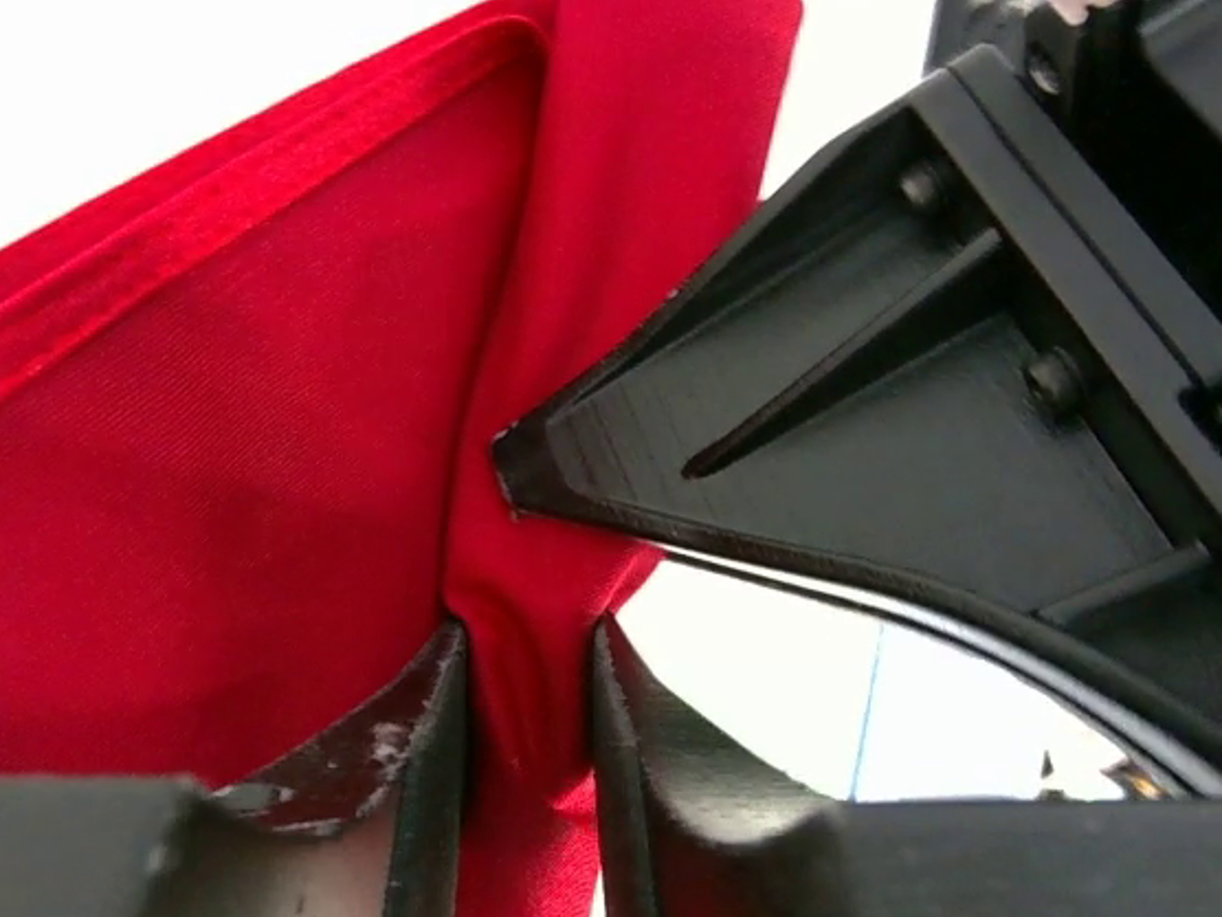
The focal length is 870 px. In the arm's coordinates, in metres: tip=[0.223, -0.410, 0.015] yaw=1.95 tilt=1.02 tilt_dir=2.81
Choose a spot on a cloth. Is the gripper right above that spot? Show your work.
Cloth: at (159, 491)
Going straight down, the gripper lands at: (521, 630)
Offset right in the picture: about -0.056 m
Offset up in the picture: about 0.029 m
Picture right, in the arm's axes = (cos(yaw), sin(yaw)) = (cos(1.95), sin(1.95)) = (-0.370, 0.929)
Picture up, in the arm's axes = (-sin(yaw), cos(yaw)) = (-0.929, -0.370)
Move = offset right * picture right + offset up * picture up = -0.056 * (-0.370, 0.929) + 0.029 * (-0.929, -0.370) = (-0.006, -0.063) m
Target = tip + move = (0.223, -0.410) + (-0.006, -0.063) = (0.217, -0.473) m
Distance to move = sqrt((-0.006)^2 + (-0.063)^2) = 0.063 m
Lined up (within 0.02 m)? 0.063 >= 0.02, so no
